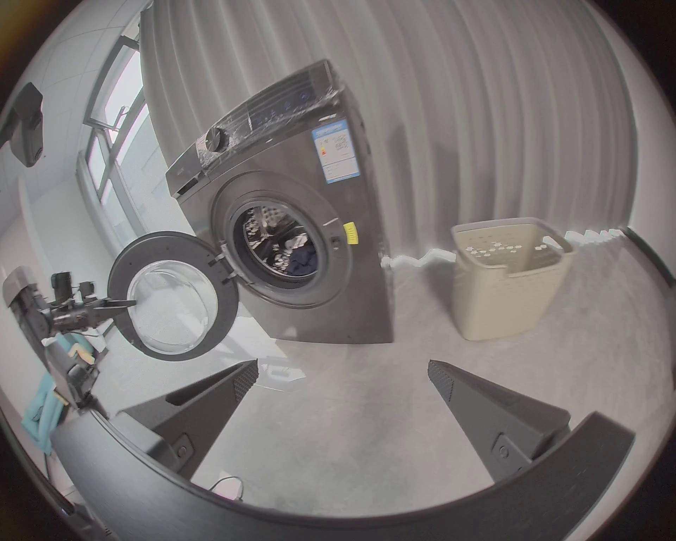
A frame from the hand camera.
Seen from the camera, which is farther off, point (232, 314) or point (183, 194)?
Point (232, 314)
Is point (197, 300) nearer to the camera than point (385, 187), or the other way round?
Point (197, 300)
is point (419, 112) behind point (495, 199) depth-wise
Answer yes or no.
No
